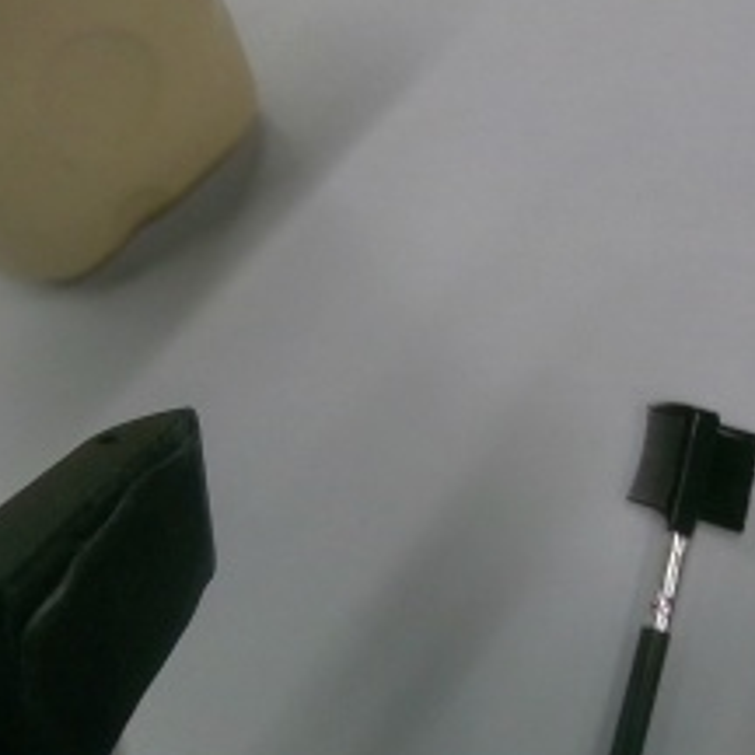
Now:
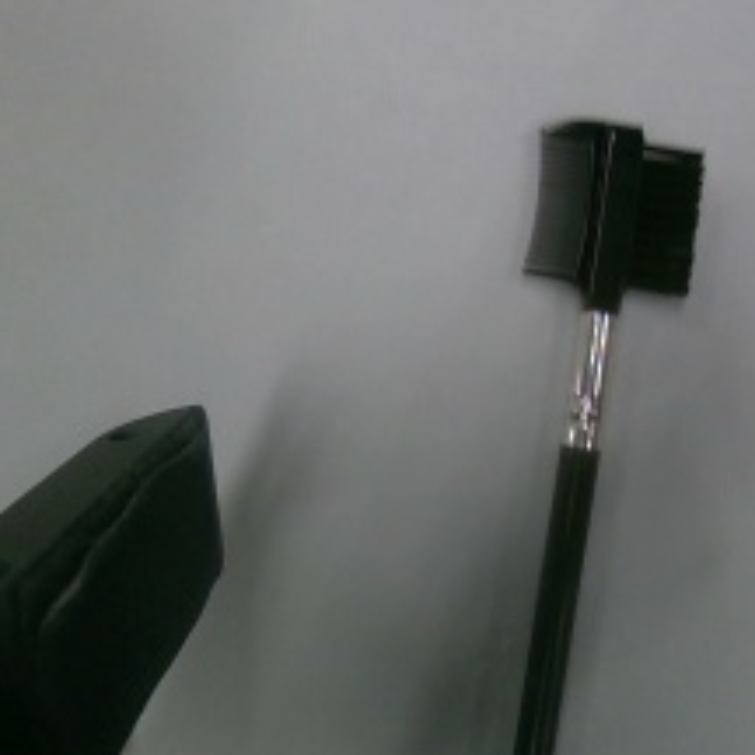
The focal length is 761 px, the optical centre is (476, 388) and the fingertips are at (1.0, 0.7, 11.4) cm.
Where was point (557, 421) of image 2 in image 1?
[641, 608]
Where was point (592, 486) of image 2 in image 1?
[663, 663]
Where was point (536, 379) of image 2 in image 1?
[628, 575]
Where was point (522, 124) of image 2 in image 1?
[636, 401]
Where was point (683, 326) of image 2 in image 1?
[740, 552]
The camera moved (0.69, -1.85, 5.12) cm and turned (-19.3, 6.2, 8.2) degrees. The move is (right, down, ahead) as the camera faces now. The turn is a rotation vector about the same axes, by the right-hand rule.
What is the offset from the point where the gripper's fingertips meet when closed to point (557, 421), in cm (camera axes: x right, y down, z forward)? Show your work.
Match in image 1: (641, 608)
Lens distortion: small
With the camera's turn undone = (641, 608) rotated by (19.3, -6.2, -8.2) degrees = (562, 326)
Shift in y = 326 − 421 = -95 px
Pixels from centre = 326 − 388 = -62 px
Depth = (focal length × move down − pixels from centre × move ahead) ÷ shift = (761 × (-1.85) − (-62) × 5.12) ÷ (-95) = (-1407.85 − (-317.44)) ÷ (-95) = -1090.41 ÷ (-95) = 11.5 cm
Right of the camera = (x − centre x) × depth ÷ focal length = (557 − 476) × 11.5 ÷ 761 = 1.2 cm
Down from the camera = (y − centre y) × depth ÷ focal length = (421 − 388) × 11.5 ÷ 761 = 0.5 cm
Offset = (right, down, depth) − fingertips = (1.2, 0.5, 11.5) − (1.0, 0.7, 11.4) = (0.2, -0.2, 0.1) cm
Between the fingers? yes
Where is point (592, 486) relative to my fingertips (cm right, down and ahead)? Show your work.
Match in image 1: (663, 663)
Lens distortion: small
With the camera's turn undone = (663, 663) rotated by (19.3, -6.2, -8.2) degrees = (586, 372)
Shift in y = 372 − 486 = -114 px
Pixels from centre = 372 − 388 = -16 px
Depth = (focal length × move down − pixels from centre × move ahead) ÷ shift = (761 × (-1.85) − (-16) × 5.12) ÷ (-114) = (-1407.85 − (-81.92)) ÷ (-114) = -1325.93 ÷ (-114) = 11.6 cm
Right of the camera = (x − centre x) × depth ÷ focal length = (592 − 476) × 11.6 ÷ 761 = 1.8 cm
Down from the camera = (y − centre y) × depth ÷ focal length = (486 − 388) × 11.6 ÷ 761 = 1.5 cm
Offset = (right, down, depth) − fingertips = (1.8, 1.5, 11.6) − (1.0, 0.7, 11.4) = (0.8, 0.8, 0.2) cm
Between the fingers? yes
